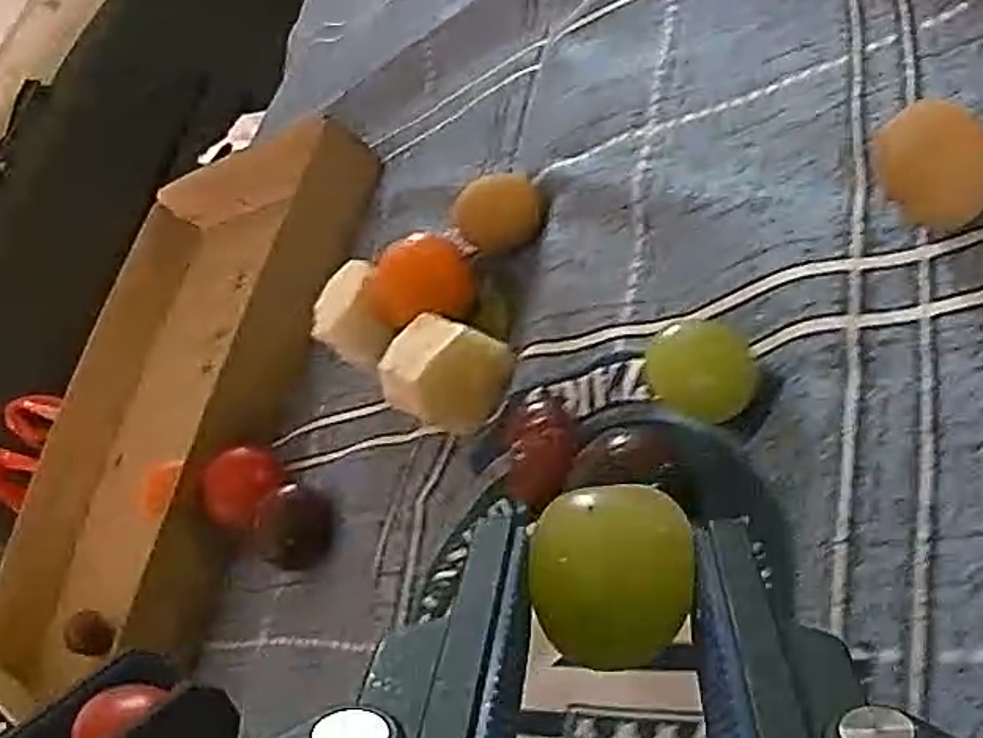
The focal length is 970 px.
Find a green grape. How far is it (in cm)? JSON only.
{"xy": [607, 563], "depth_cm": 11.5}
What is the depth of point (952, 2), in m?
0.23
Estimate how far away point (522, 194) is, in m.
0.31
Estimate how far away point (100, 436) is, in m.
0.51
